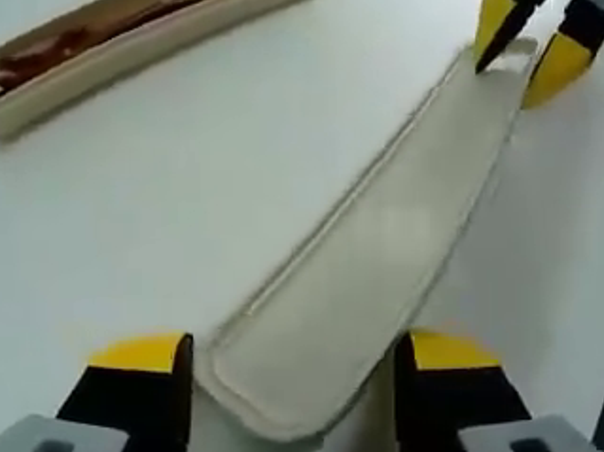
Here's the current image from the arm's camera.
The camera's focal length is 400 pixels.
The beige cutlery case at (146, 16) has a depth from the camera of 7.4 inches.
The long cream lid at (379, 233) has a depth from the camera of 5.8 inches.
The white round table at (2, 243) has a depth from the camera of 5.3 inches.
The surface at (241, 290) has a depth from the camera of 5.6 inches.
The surface at (453, 246) has a depth from the camera of 6.0 inches.
The surface at (322, 214) has a depth from the camera of 6.3 inches.
Straight-line distance, the beige cutlery case at (146, 16) to the long cream lid at (379, 233): 6.7 inches.
